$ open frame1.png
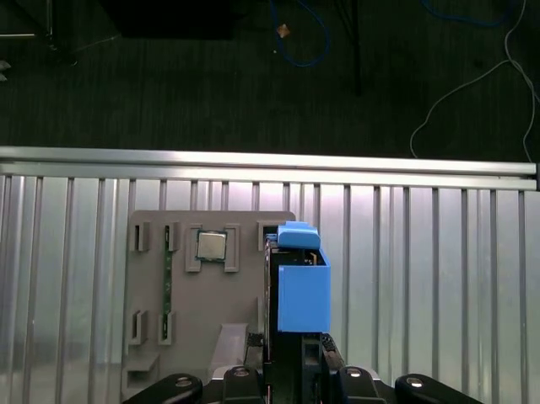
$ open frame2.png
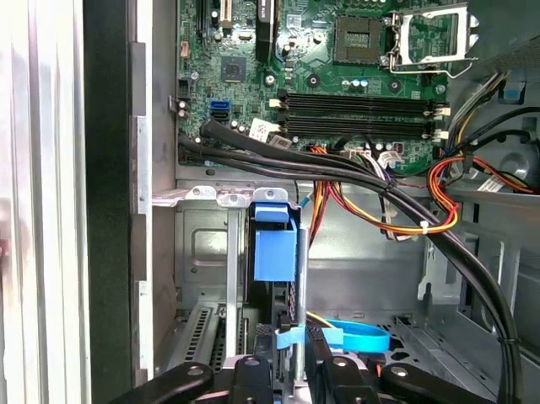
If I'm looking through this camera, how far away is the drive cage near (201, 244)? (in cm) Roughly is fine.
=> 32 cm
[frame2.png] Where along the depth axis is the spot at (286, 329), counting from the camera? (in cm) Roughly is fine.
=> 17 cm
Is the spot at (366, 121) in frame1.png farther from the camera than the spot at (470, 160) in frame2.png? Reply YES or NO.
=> YES
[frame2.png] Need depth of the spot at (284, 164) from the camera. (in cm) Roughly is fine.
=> 23 cm
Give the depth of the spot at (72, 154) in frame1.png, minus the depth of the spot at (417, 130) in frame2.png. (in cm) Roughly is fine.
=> 12 cm
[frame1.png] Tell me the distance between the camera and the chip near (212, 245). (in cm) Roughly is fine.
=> 41 cm
